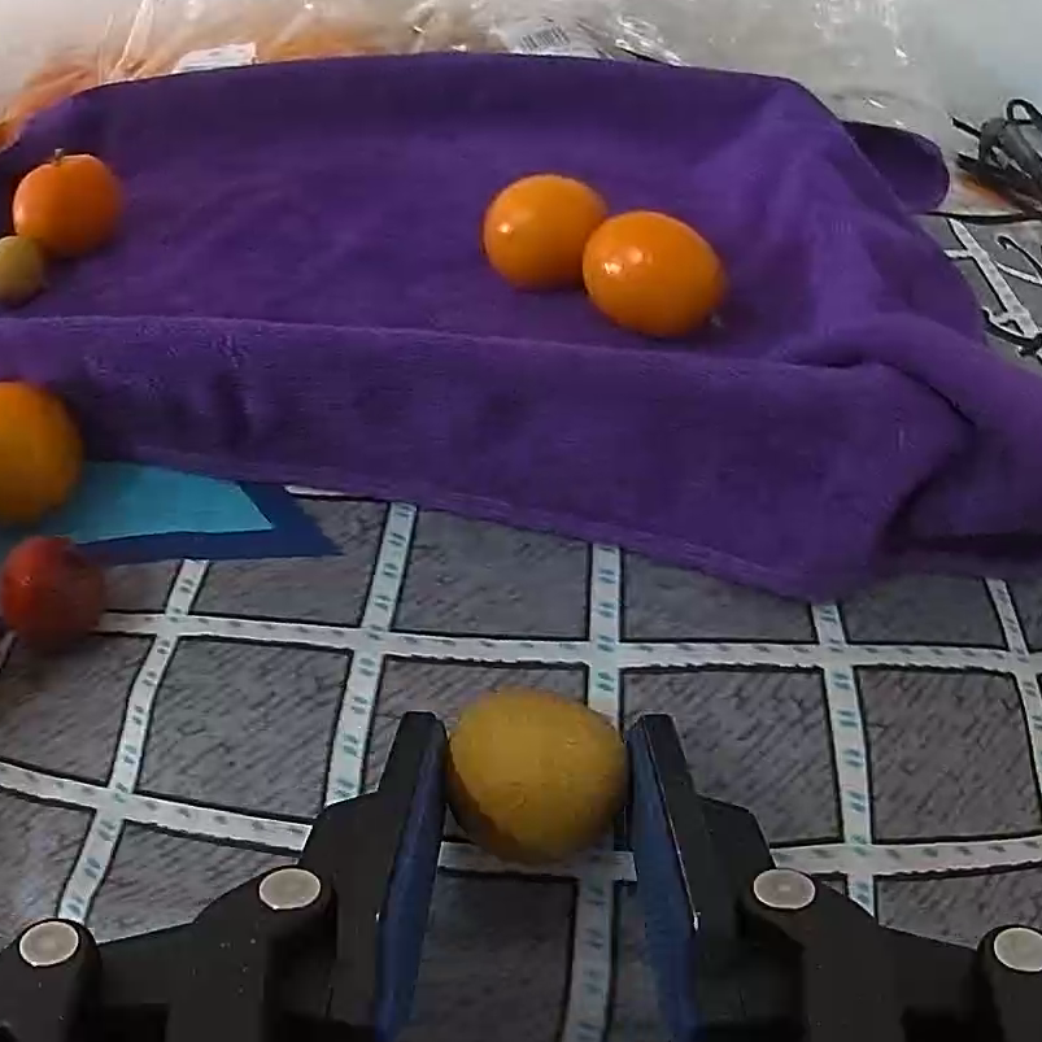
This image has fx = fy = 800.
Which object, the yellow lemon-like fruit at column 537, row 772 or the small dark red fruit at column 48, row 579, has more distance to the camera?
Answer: small dark red fruit
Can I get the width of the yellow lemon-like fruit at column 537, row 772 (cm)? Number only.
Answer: 2.4
